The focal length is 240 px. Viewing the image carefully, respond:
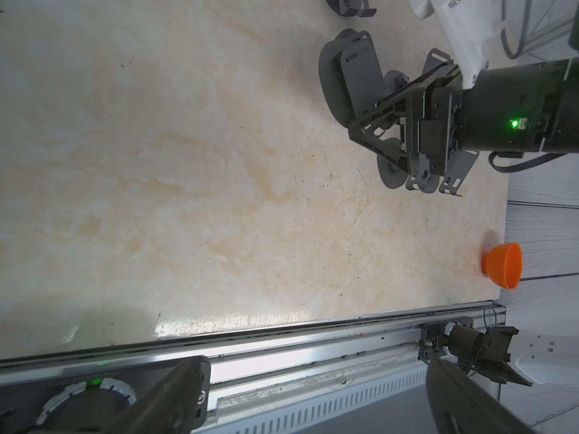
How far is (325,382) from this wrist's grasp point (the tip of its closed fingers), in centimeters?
31.8

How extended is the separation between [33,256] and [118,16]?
0.704ft

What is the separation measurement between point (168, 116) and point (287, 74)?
158mm

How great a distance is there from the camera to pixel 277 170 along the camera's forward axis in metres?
0.321

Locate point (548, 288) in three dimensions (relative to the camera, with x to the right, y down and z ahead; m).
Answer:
(0.677, 0.174, 0.574)

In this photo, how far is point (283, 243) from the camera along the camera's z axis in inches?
12.79

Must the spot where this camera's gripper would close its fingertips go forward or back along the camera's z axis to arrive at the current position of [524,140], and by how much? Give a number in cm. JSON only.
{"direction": "forward", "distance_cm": 6.3}

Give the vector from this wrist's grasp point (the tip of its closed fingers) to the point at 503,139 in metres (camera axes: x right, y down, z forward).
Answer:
(0.144, -0.107, 0.071)

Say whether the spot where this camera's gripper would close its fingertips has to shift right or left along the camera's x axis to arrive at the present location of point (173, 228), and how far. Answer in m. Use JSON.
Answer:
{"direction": "left", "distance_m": 0.129}

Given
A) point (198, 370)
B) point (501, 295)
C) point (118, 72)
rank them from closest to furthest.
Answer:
point (198, 370)
point (118, 72)
point (501, 295)

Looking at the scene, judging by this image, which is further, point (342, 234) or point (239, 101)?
point (342, 234)

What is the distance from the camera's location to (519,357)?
353 millimetres

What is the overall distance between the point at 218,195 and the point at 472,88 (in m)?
0.253

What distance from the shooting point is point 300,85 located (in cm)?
33.8

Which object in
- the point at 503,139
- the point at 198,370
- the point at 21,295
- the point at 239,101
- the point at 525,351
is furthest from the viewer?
the point at 525,351

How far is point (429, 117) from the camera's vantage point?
177mm

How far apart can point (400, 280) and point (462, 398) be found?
0.410 meters

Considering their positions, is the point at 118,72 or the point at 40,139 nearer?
the point at 40,139

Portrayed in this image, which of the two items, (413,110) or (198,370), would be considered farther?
(413,110)

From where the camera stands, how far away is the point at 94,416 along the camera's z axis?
0.220 meters

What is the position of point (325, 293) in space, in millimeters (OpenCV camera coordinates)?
(55, 108, 356)

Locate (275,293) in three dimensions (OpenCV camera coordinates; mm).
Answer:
(-17, 97, 320)

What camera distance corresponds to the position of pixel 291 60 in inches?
13.05

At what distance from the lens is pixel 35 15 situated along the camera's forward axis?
8.83 inches

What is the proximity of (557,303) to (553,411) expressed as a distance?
25.0 centimetres

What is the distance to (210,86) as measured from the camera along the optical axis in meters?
0.285

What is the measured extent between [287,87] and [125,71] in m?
0.175
